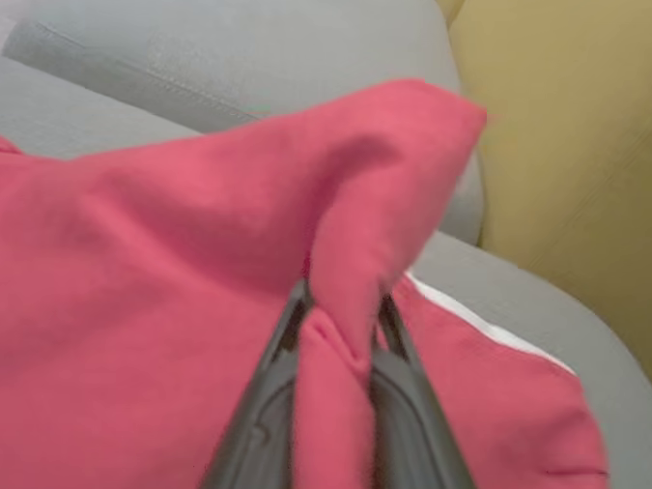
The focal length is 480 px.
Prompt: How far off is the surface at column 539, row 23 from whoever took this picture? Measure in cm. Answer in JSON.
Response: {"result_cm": 70.5}

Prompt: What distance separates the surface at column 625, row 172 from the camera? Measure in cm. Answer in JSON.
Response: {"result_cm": 43.4}

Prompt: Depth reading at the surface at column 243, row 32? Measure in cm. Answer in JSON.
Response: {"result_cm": 54.9}

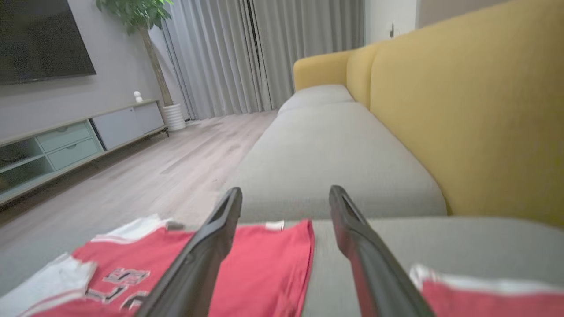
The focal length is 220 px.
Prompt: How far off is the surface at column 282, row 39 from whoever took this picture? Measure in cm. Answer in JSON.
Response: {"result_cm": 311.0}

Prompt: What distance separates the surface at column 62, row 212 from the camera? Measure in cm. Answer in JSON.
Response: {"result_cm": 137.0}

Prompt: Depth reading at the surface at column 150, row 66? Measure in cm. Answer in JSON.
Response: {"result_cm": 301.5}

